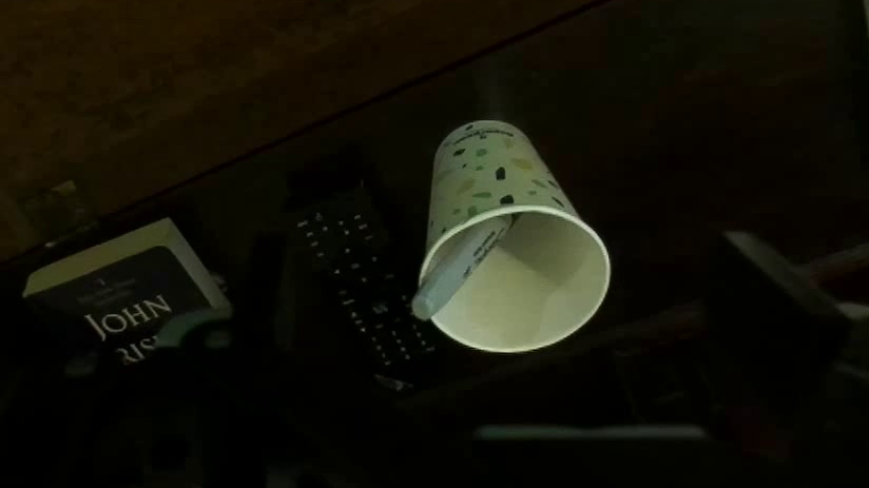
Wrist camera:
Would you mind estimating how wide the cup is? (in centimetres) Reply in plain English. Best guess: 8.4 centimeters.
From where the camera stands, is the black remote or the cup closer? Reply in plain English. The cup sits closer.
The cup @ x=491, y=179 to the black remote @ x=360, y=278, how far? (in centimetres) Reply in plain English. Best guess: 13.3 centimeters.
